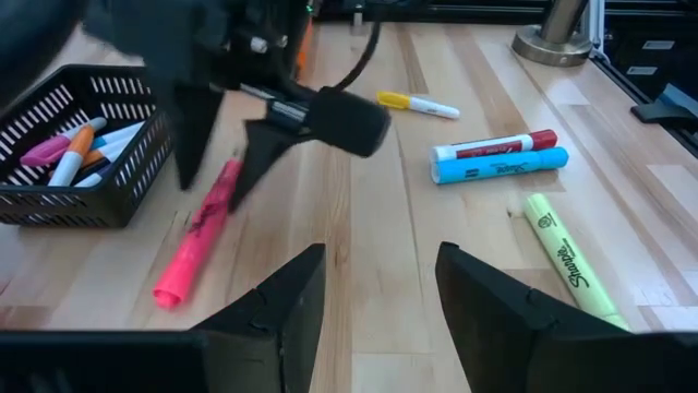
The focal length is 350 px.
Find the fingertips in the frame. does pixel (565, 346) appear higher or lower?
Pixel (565, 346) is lower in the frame.
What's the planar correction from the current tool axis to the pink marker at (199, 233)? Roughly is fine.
Move the gripper 11 centimetres left and 4 centimetres down.
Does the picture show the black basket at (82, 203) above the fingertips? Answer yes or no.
Yes.
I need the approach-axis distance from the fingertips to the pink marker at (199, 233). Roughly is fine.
Approximately 11 centimetres.
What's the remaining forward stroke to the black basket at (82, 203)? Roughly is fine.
Approximately 11 centimetres.
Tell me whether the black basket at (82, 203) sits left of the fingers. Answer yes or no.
Yes
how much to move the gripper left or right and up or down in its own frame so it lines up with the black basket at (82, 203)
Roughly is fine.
Shift 18 centimetres left and 2 centimetres down.
